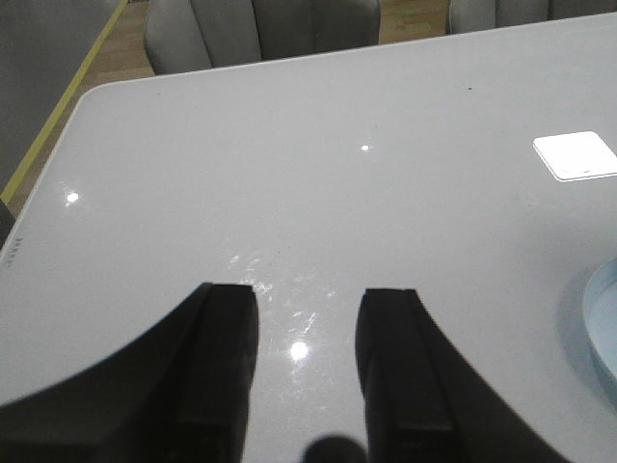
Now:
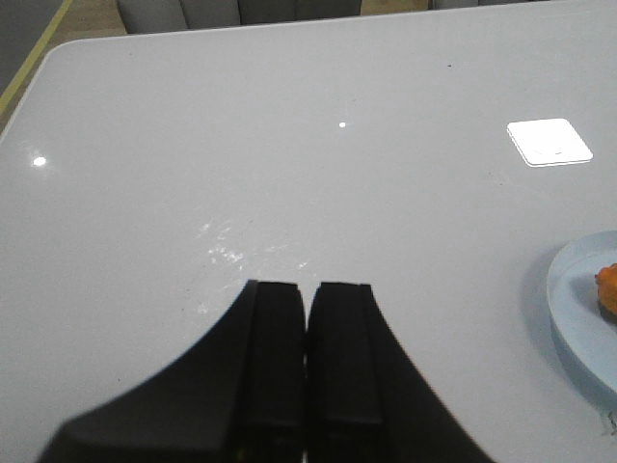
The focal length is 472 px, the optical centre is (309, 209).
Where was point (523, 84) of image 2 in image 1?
[546, 102]
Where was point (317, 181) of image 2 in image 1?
[342, 209]
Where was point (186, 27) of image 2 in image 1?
[210, 65]
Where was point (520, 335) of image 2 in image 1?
[558, 360]
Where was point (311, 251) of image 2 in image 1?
[340, 279]
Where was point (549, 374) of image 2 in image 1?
[591, 401]
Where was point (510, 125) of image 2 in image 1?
[536, 141]
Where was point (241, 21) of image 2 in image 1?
[262, 55]
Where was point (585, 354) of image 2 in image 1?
out of view
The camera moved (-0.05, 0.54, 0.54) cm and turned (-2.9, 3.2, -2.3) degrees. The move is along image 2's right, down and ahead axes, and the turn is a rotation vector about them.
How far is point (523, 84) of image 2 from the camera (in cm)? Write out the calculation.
In image 1: (546, 102)
Lens distortion: small
With the camera's turn undone = (546, 102) rotated by (2.9, -3.2, 2.3) degrees = (521, 89)
Shift in y = 89 - 84 = 5 px, too small to triangulate
Depth ≈ 64.8 cm
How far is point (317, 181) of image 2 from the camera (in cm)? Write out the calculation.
In image 1: (342, 209)
Lens distortion: small
With the camera's turn undone = (342, 209) rotated by (2.9, -3.2, 2.3) degrees = (316, 186)
Shift in y = 186 - 181 = 5 px, too small to triangulate
Depth ≈ 54.0 cm
